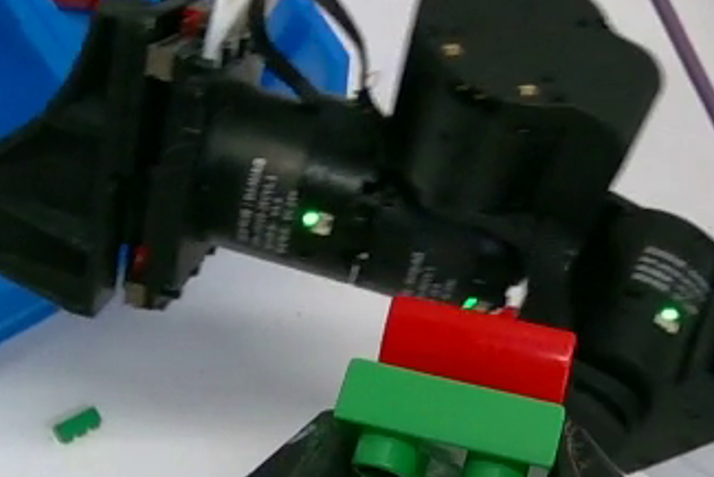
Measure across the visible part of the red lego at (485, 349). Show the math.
Physical size ≈ 3.1 cm
Endpoints: (388, 327), (570, 369)
Size in the image = √((570 - 388)² + (369 - 327)²) = 187 px
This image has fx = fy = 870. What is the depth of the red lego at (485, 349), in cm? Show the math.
Distance = focal length × physical size / size in the image = 870 × 3.1 / 187 = 14.4 cm
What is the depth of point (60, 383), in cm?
48.1
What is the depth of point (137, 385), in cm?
50.5
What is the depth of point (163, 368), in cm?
51.7
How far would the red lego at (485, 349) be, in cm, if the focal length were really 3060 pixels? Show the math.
Distance = focal length × physical size / size in the image = 3060 × 3.1 / 187 = 50.7 cm
